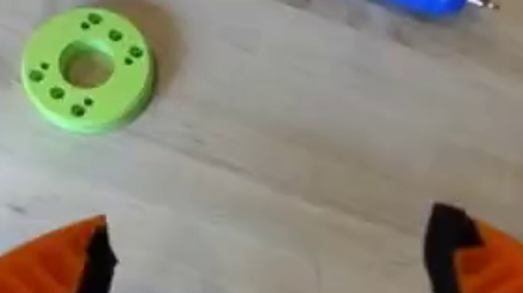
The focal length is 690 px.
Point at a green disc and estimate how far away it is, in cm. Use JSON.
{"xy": [84, 34], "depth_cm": 47.7}
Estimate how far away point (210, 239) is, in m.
0.46
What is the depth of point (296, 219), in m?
0.47
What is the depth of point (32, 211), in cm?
46.3
